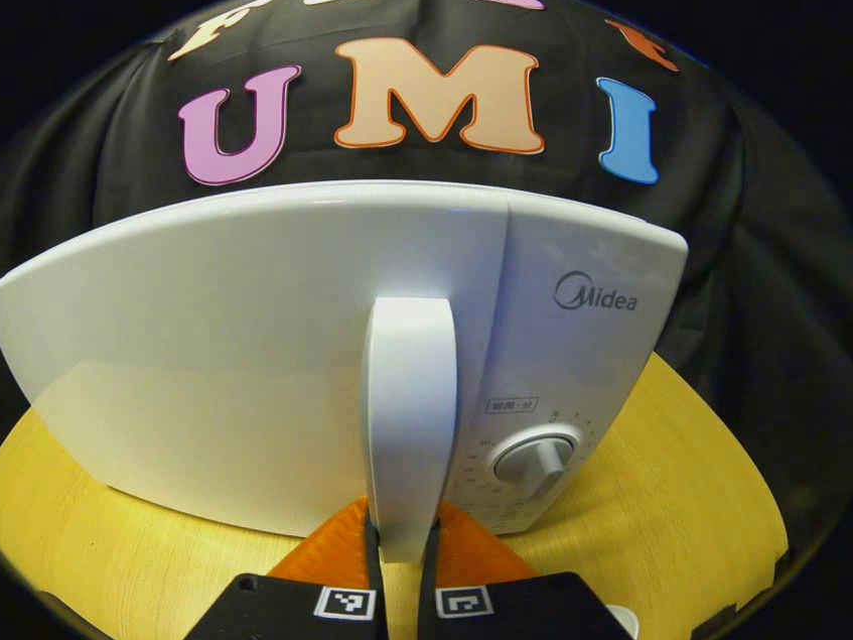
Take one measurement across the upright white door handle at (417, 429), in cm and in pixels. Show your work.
Actual size ≈ 2.1 cm
Edge pixels: (366, 431), (454, 428)
Apparent size = sqrt((454 - 366)^2 + (431 - 428)^2) = 88 px
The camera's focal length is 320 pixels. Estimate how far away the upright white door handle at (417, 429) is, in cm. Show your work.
Distance from the camera = focal length * actual size / apparent size = 320 * 2.1 / 88 = 7.6 cm
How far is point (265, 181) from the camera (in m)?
0.460
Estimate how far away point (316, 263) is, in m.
0.076
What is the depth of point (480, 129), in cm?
37.7
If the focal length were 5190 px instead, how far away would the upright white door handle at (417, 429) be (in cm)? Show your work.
Distance from the camera = focal length * actual size / apparent size = 5190 * 2.1 / 88 = 123.9 cm
